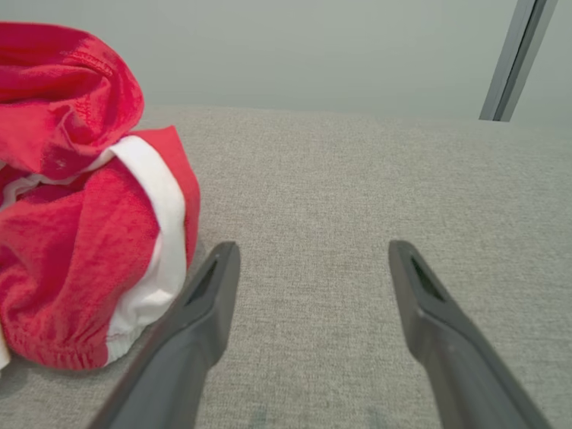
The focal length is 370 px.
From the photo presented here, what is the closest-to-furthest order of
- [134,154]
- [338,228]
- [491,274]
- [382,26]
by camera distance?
[134,154] → [491,274] → [338,228] → [382,26]

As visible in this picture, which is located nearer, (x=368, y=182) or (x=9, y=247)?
(x=9, y=247)

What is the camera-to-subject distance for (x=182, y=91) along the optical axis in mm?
680

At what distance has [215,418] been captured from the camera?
0.16 meters

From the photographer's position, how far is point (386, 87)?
63.7cm

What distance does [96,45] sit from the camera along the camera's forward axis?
198 millimetres

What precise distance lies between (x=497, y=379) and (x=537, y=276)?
0.18 metres

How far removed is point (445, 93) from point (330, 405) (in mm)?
616

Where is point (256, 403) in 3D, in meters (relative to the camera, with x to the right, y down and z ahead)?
(-0.012, 0.080, 0.164)

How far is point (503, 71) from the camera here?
603 millimetres

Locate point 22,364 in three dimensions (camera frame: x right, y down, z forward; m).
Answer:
(-0.121, 0.069, 0.182)

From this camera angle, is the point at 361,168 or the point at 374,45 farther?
the point at 374,45

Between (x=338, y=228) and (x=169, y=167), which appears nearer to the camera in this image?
(x=169, y=167)

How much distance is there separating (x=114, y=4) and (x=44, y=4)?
115 mm

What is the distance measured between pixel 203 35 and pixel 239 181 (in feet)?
1.41

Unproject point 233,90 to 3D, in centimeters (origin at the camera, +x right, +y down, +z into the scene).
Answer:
(-9.3, -21.8, 66.8)

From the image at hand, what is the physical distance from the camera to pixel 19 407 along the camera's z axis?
0.17 m

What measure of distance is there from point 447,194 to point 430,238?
52 mm

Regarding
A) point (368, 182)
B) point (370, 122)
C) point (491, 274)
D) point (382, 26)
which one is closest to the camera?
point (491, 274)

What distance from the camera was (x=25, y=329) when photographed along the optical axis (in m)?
0.16

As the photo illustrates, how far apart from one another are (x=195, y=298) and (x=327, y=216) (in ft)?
0.56

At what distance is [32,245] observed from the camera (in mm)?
148

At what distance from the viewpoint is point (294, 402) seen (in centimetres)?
16.3
